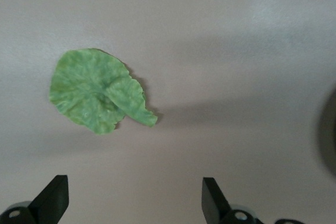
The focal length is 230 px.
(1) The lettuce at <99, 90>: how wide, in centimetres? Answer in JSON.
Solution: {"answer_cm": 10.1}
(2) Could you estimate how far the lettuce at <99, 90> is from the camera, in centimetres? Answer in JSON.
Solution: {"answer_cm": 30.0}
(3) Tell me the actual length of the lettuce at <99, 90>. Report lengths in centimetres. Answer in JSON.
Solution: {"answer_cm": 14.9}
